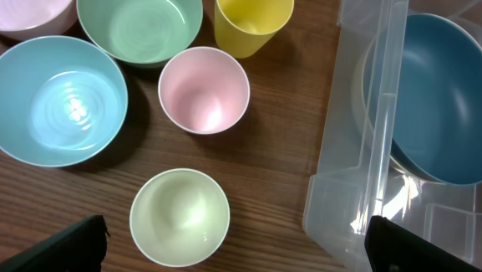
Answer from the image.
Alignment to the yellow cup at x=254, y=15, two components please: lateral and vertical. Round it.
Right by 2 cm; up by 6 cm.
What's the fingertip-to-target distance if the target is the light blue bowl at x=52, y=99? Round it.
27 cm.
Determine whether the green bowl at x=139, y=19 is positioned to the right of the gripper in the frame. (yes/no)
No.
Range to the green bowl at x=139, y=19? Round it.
31 cm.
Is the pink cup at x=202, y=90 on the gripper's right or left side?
Left.
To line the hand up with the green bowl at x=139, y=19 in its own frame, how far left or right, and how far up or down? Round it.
Left by 11 cm; up by 5 cm.
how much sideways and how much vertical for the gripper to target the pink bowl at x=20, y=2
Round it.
Left by 23 cm; up by 7 cm.
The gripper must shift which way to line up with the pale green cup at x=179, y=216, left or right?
Left.
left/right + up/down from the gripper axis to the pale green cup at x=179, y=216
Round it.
Left by 6 cm; down by 13 cm.
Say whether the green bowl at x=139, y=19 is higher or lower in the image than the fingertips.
Higher.
